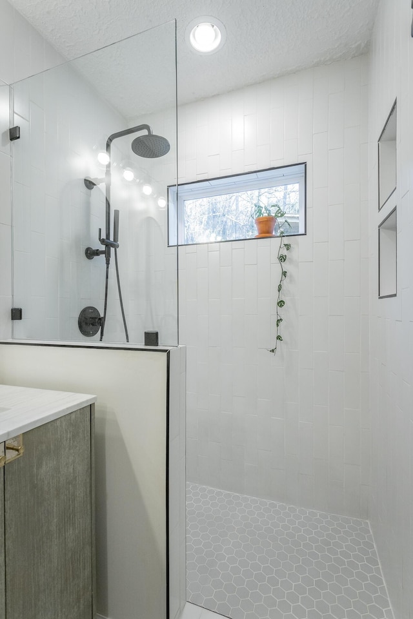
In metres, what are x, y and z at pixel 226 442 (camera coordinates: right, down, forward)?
(0.13, 0.84, 2.08)

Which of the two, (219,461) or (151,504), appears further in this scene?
(219,461)

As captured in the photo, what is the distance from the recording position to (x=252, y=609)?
48.7 inches

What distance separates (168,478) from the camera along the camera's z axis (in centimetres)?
109

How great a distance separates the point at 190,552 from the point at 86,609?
0.60m

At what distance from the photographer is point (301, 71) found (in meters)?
1.90

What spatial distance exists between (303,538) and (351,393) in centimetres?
77

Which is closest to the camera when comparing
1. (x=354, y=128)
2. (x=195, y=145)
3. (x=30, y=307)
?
(x=30, y=307)

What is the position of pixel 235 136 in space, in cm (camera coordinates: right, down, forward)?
(18, -109, 206)

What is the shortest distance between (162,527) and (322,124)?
6.87ft

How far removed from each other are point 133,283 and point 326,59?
5.56 feet

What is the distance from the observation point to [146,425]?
111 cm

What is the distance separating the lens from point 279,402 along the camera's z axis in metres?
1.96

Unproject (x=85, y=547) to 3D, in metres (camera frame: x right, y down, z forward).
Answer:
(-0.39, 0.76, 1.05)

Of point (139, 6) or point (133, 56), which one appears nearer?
point (133, 56)

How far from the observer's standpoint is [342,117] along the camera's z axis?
182 cm

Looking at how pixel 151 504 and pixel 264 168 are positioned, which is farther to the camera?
pixel 264 168

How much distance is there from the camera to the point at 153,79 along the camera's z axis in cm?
123

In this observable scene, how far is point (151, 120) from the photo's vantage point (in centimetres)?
122

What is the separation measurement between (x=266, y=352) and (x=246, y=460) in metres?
0.68

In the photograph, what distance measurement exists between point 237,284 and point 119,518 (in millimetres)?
1362

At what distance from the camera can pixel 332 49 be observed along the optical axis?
174 cm

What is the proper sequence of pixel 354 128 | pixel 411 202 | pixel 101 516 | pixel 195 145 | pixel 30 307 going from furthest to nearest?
pixel 195 145 → pixel 354 128 → pixel 30 307 → pixel 101 516 → pixel 411 202
